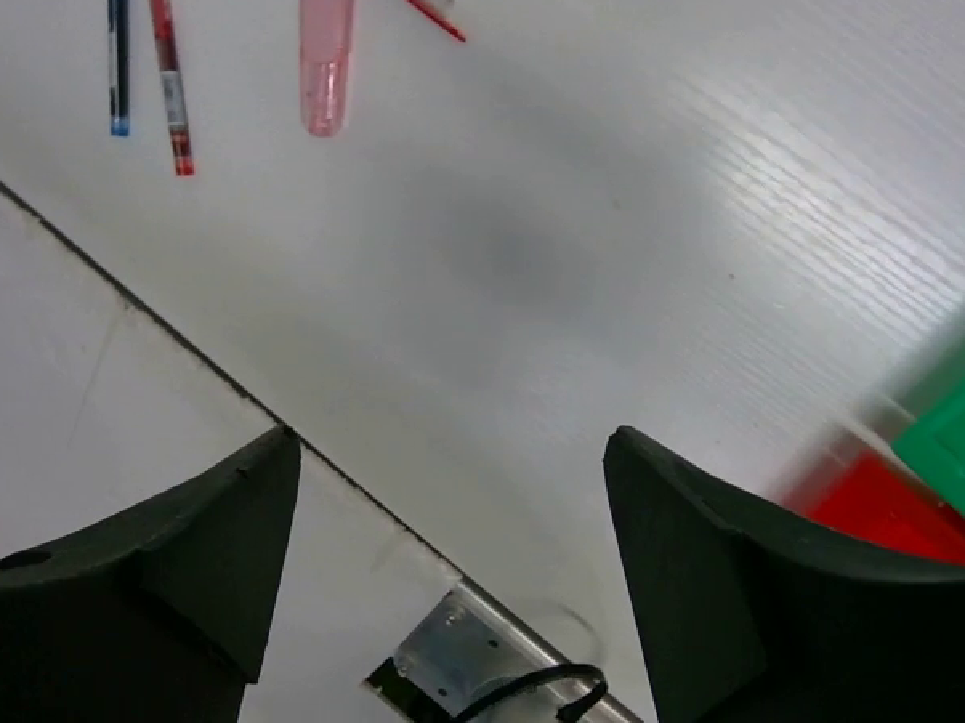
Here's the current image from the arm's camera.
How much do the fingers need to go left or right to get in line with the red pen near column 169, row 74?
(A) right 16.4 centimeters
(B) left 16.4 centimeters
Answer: B
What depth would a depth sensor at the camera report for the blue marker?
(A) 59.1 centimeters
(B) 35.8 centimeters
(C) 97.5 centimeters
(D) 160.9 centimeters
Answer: B
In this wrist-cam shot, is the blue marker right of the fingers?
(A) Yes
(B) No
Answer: B
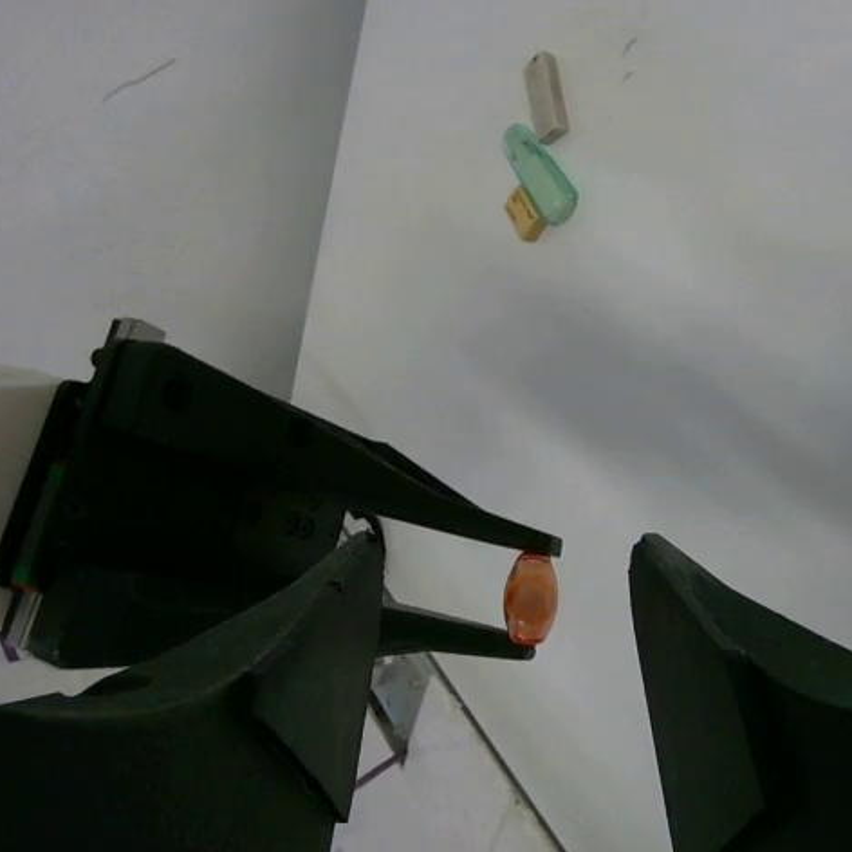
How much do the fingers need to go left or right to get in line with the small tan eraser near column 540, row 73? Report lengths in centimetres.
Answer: right 1.9 centimeters
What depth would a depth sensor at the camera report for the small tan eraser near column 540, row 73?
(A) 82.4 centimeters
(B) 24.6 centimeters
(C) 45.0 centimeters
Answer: C
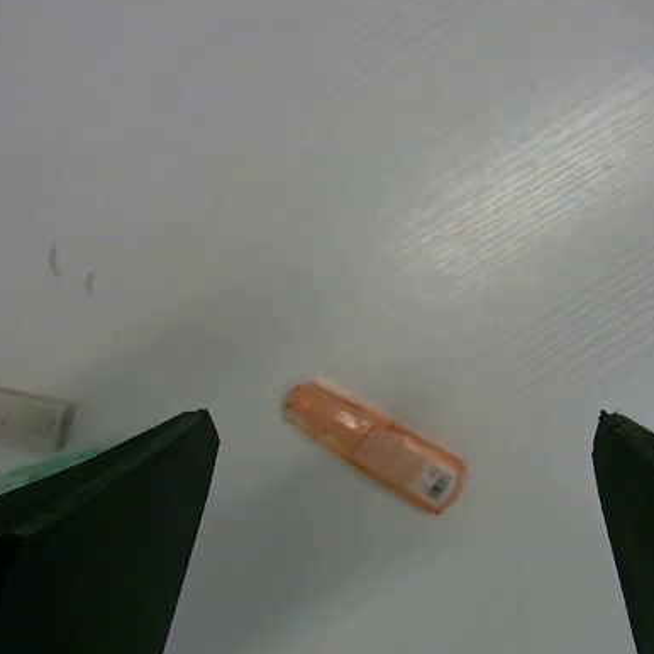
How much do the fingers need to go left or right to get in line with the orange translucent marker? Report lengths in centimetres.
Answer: left 1.5 centimeters
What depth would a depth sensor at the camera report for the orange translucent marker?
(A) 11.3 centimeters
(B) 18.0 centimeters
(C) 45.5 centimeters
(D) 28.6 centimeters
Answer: D
